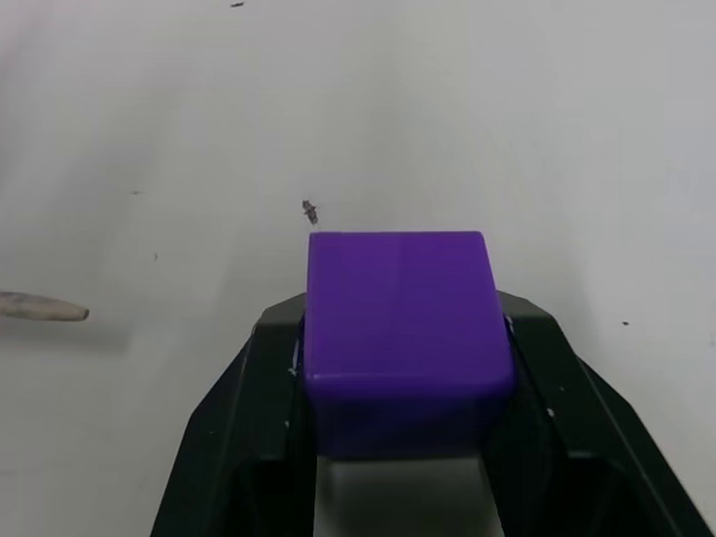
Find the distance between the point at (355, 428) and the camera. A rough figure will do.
I'd say 74 mm.
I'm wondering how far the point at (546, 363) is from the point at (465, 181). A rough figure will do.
Around 70 mm.
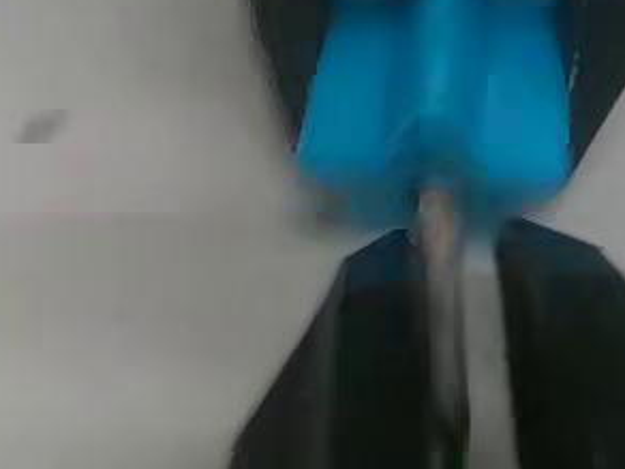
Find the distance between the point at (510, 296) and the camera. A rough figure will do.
I'd say 81 mm.
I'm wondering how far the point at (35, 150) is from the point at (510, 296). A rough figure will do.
Around 81 mm.
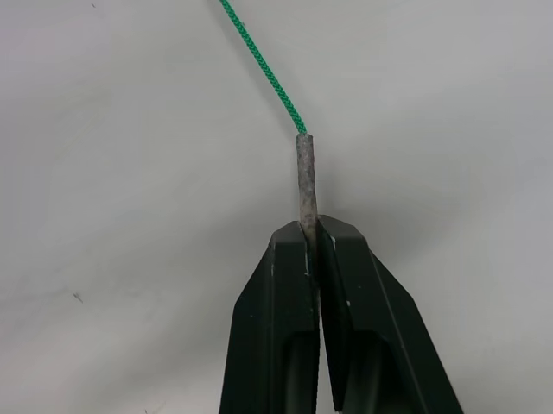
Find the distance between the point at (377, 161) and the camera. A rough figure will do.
I'd say 108 mm.
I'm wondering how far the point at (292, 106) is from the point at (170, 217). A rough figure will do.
Around 53 mm.
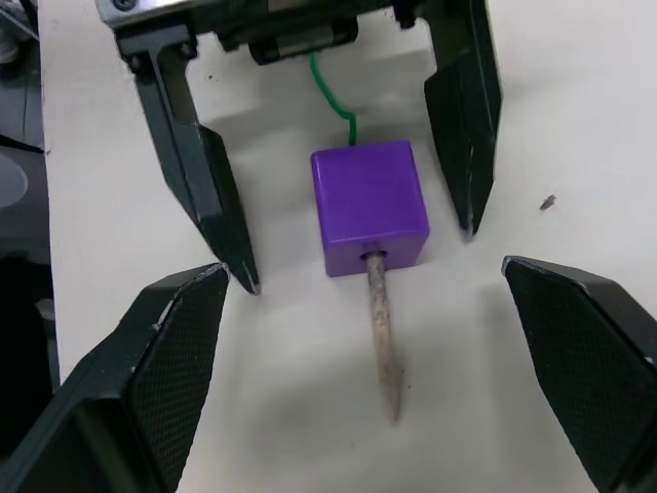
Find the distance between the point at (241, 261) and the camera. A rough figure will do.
I'd say 112 mm.
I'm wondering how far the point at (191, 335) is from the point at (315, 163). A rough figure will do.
Around 56 mm.
